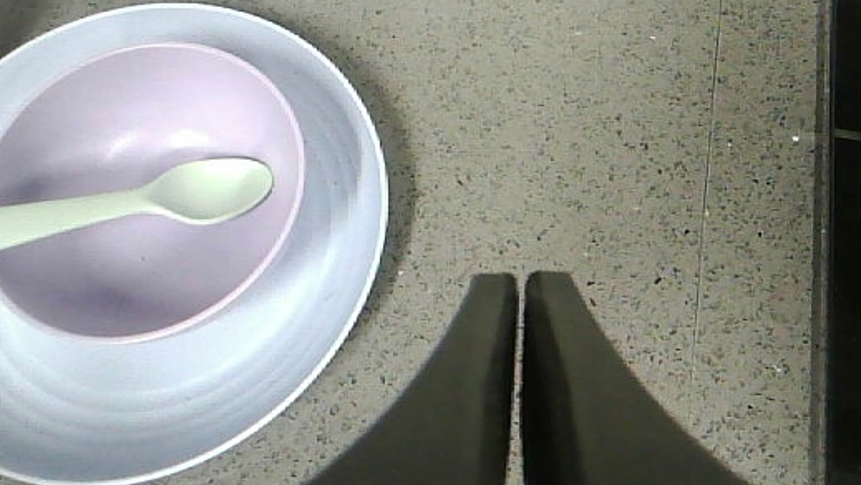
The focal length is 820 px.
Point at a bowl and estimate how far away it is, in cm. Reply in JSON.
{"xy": [138, 112], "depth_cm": 39.7}
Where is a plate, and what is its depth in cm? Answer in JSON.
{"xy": [90, 412], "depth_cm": 34.4}
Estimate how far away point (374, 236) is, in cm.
37.4
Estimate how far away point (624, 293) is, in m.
0.386
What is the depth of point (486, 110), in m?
0.427
